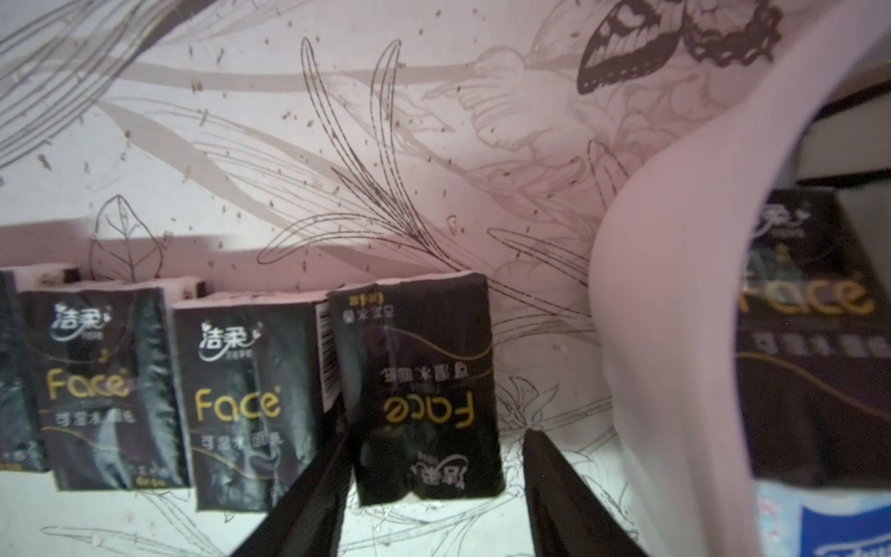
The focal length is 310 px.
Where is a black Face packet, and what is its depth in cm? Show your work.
Location: (97, 329)
Edge pixels: (111, 282), (121, 488)
Size in the image = √((121 − 111)² + (488 − 282)²) = 206 px
Physical size ≈ 6.3 cm
Distance from the camera = focal length × physical size ÷ size in the image = 310 × 6.3 ÷ 206 = 9.5 cm
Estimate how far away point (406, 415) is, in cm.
8.9
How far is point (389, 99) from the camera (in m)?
0.10
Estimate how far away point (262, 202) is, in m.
0.11
